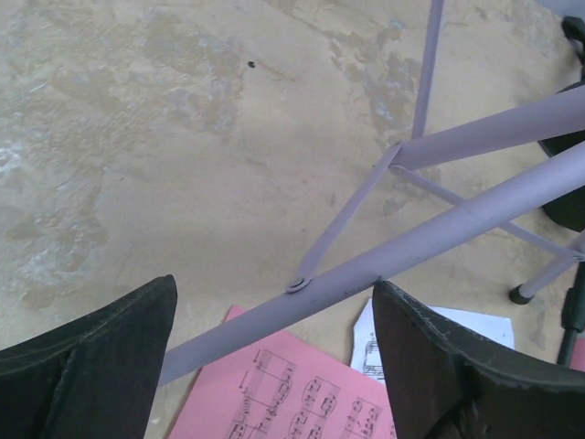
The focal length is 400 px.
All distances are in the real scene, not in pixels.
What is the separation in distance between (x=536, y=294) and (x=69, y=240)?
46.4 centimetres

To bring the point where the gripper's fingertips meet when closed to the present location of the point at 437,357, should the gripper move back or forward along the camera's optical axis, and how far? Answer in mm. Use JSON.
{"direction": "back", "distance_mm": 64}

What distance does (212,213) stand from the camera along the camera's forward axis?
26.8 centimetres

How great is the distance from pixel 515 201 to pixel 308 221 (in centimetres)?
18.7

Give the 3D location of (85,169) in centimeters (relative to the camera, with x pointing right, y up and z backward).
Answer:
(-12.3, 3.0, -23.3)

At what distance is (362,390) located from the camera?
11.89 inches

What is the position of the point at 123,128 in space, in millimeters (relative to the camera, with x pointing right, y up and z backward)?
(-106, 57, -247)

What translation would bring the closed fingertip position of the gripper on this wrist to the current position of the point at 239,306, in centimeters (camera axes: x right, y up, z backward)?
(-2.9, -3.4, -11.9)

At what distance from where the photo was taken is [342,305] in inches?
12.10

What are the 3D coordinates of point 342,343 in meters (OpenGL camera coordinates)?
(0.038, -0.095, -0.303)

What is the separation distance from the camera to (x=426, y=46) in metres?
0.409

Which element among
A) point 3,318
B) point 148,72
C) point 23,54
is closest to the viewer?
point 3,318

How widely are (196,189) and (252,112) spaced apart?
76 millimetres

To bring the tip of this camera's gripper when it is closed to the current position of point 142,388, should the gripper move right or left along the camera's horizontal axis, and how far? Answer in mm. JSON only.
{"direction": "left", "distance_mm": 37}

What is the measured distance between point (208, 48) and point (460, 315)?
0.320m

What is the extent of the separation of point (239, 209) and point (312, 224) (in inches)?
2.37

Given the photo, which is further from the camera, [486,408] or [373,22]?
[373,22]

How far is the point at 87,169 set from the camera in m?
0.233

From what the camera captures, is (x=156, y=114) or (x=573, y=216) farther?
(x=573, y=216)

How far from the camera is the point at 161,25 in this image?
0.271 m

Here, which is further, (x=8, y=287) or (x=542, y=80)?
(x=542, y=80)

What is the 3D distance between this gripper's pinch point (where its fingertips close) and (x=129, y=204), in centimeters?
13.7

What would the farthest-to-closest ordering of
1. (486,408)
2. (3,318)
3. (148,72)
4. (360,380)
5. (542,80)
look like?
(542,80) > (360,380) > (148,72) > (3,318) > (486,408)

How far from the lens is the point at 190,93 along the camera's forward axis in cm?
27.3

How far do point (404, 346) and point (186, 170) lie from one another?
0.198m

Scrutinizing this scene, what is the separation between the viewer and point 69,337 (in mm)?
87

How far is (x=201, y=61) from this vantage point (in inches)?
11.08
